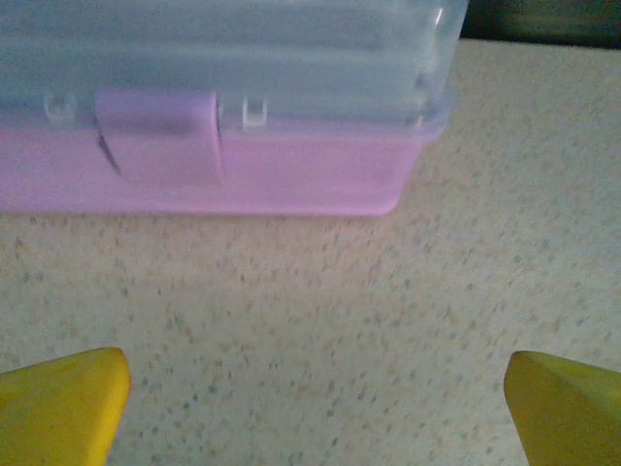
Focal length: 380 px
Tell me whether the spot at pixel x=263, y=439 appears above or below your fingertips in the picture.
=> below
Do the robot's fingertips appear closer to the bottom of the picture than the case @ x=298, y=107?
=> yes
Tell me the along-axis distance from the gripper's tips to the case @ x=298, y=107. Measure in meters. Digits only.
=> 0.105
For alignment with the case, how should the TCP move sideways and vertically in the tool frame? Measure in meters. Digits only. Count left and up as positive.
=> 0.009, 0.046
